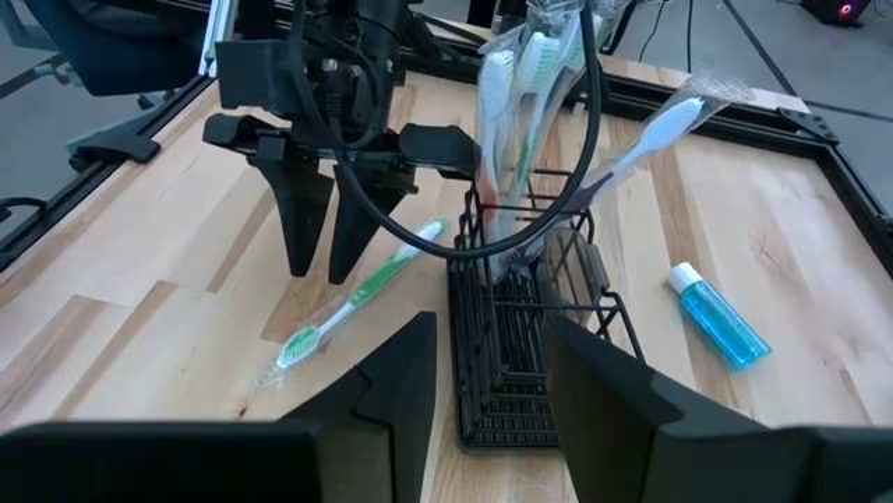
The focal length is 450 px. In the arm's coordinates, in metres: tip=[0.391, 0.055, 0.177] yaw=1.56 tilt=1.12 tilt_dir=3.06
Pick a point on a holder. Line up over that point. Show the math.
Holder: pixel (516, 336)
Where the gripper would land: below the picture
Error right in the picture: about 0.064 m
Error up in the picture: about 0.118 m
Picture right, in the arm's axes = (cos(yaw), sin(yaw)) = (cos(1.56), sin(1.56)) = (0.011, 1.000)
Picture up, in the arm's axes = (-sin(yaw), cos(yaw)) = (-1.000, 0.011)
Move = error right * picture right + error up * picture up = 0.064 * (0.011, 1.000) + 0.118 * (-1.000, 0.011) = (-0.117, 0.065) m
Goal = tip + move = (0.391, 0.055) + (-0.117, 0.065) = (0.274, 0.120) m
Distance to move = sqrt((-0.117)^2 + 0.065^2) = 0.134 m
Lined up before moving (within 0.02 m)? 0.134 >= 0.02, so no
